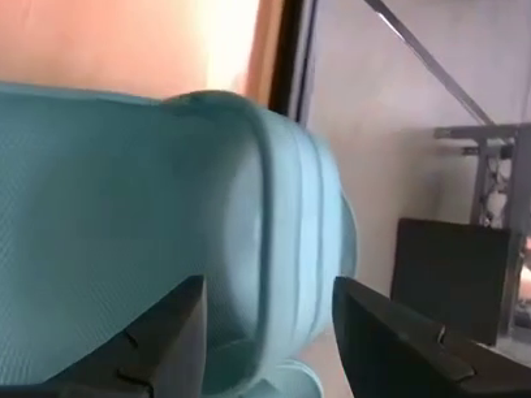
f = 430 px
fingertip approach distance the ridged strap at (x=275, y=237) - 3.5 cm
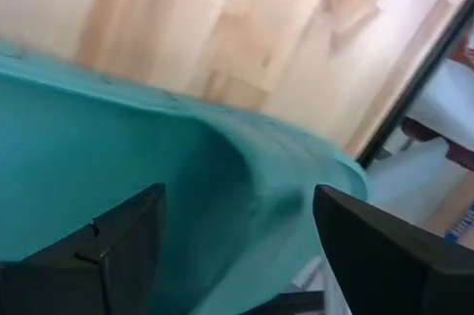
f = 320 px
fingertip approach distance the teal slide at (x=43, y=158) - 2.3 cm
